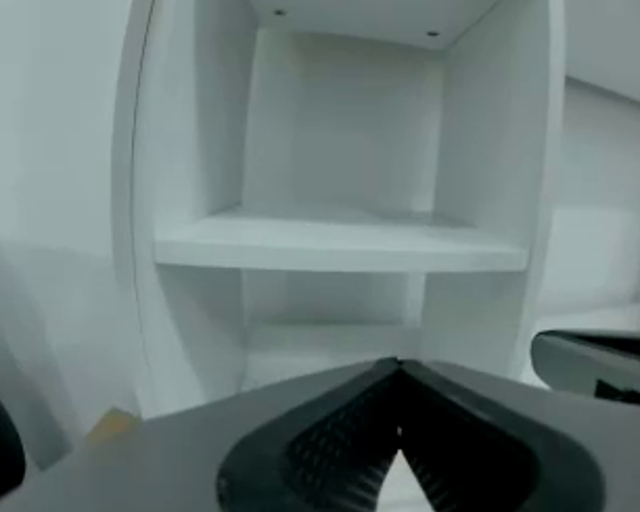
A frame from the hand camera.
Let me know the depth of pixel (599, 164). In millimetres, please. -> 360 millimetres
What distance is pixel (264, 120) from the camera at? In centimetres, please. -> 37.2 centimetres
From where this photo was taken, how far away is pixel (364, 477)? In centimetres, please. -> 9.2 centimetres
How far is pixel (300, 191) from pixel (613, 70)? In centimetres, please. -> 51.6 centimetres
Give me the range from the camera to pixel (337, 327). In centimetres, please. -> 43.3 centimetres
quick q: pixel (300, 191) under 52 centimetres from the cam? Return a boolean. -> True
